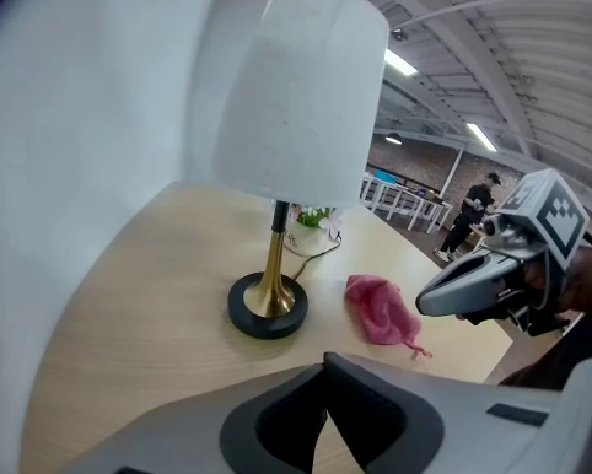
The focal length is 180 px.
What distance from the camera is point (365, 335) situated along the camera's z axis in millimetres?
271

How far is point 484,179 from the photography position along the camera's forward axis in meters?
3.345

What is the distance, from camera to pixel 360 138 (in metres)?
0.132

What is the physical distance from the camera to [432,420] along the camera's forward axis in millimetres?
29

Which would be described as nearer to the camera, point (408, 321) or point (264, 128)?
point (264, 128)

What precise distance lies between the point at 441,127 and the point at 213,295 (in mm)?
6463

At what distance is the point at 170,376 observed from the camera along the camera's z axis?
6.58 inches

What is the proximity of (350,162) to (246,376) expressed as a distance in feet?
0.844

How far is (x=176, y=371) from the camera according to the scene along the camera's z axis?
175 millimetres

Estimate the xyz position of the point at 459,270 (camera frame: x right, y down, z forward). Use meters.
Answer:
(0.179, 0.032, 0.154)

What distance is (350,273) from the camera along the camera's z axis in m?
0.430

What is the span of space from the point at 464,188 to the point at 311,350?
607.0cm

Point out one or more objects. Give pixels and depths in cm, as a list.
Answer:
- cloth (382, 310): 27.6 cm
- lamp (295, 100): 11.5 cm

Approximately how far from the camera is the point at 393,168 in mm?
5559

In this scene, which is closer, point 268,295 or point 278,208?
point 278,208

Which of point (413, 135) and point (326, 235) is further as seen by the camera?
point (413, 135)

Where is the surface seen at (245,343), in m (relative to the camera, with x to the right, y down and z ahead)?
(-0.075, 0.146, 0.231)

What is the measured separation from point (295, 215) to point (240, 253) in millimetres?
152
